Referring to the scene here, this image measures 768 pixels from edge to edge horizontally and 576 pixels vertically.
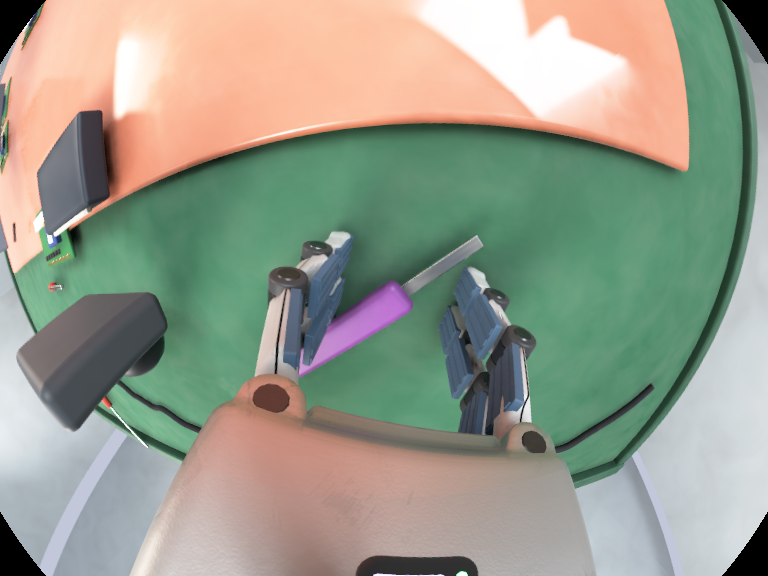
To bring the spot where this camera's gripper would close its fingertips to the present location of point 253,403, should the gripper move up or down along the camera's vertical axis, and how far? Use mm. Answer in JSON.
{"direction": "down", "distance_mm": 17}

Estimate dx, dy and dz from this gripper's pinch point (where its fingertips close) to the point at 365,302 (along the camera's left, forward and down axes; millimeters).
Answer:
(19, 0, 2)

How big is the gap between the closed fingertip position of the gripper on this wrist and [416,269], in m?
0.023

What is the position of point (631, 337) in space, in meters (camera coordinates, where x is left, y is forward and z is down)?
(-0.231, 0.171, 0.046)

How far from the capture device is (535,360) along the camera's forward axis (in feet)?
0.611

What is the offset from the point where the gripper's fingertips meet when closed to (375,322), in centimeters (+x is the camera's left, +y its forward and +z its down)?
(1.3, 0.4, 1.3)

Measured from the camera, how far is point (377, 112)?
0.110m

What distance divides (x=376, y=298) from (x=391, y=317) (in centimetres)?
1.4

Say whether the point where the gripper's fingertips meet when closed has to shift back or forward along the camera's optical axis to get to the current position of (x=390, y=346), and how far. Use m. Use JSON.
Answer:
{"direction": "forward", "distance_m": 0.039}

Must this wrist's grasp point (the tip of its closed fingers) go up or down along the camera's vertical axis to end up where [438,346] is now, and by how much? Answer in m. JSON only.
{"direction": "down", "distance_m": 0.035}

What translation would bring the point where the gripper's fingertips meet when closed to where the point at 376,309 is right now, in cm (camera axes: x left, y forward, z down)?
(1.2, 0.0, 0.6)

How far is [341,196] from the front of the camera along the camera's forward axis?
0.143 meters

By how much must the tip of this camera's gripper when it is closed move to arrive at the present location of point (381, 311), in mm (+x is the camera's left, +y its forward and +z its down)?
(10, 0, 7)

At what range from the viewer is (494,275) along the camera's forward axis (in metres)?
0.157

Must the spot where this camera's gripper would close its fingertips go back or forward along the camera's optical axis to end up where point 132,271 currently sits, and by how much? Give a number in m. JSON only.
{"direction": "forward", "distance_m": 0.030}

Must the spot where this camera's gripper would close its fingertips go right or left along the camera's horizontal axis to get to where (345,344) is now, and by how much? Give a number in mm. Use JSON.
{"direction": "left", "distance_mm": 32}

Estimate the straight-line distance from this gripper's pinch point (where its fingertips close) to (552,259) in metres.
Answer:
0.103

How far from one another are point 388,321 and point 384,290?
0.064ft

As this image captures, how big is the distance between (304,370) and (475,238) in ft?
0.458

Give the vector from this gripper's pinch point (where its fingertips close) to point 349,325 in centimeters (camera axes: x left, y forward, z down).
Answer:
(2.8, 0.6, 1.6)
